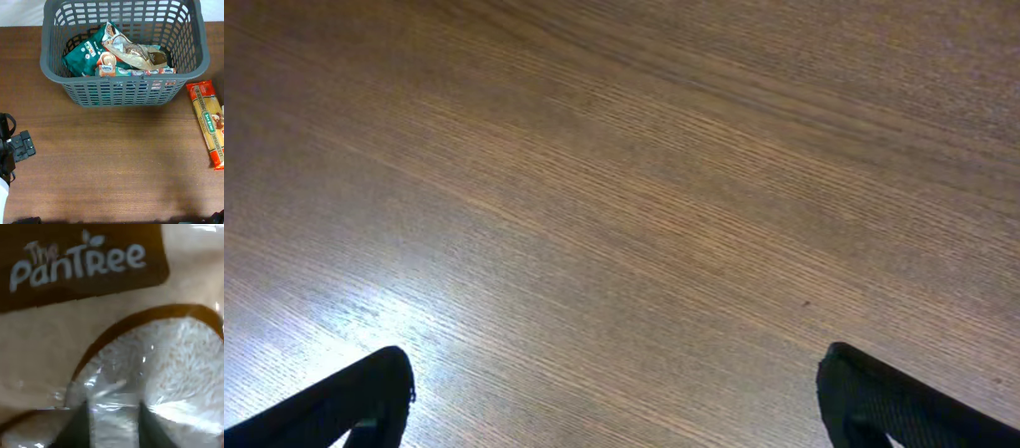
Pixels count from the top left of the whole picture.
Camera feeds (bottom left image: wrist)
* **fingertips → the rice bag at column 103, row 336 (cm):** 3.5
